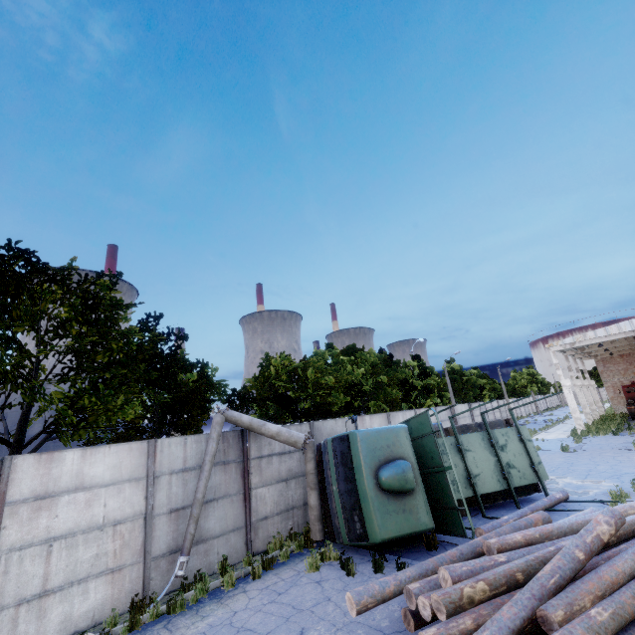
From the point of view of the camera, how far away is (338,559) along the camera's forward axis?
8.77 m

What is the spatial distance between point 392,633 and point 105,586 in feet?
21.1

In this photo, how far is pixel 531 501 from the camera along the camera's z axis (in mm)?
11861

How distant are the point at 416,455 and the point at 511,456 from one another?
15.0 feet

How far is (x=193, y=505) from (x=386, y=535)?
5.23 meters

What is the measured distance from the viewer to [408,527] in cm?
830

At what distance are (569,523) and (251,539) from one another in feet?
27.8

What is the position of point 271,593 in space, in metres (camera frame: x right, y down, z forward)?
(-1.09, 6.54, 7.47)

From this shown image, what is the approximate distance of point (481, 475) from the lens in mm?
11507

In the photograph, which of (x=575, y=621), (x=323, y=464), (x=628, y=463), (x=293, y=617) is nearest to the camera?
(x=575, y=621)

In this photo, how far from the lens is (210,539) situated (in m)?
9.06

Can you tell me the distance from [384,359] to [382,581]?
2273cm

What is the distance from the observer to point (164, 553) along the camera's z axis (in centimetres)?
821

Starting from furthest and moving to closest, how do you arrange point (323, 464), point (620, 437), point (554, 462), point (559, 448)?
point (620, 437) > point (559, 448) > point (554, 462) > point (323, 464)

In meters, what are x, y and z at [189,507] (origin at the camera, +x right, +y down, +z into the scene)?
(-3.60, 5.38, 8.94)

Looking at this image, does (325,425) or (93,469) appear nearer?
(93,469)

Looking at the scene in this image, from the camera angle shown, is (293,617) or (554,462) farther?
(554,462)

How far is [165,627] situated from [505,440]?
12.1 metres

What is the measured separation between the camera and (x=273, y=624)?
6.29 meters

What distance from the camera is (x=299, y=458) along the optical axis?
38.8 ft

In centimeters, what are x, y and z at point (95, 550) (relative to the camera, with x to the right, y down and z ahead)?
(-515, 544, 735)

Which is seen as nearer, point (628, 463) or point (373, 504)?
point (373, 504)

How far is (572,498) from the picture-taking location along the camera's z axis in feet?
38.2
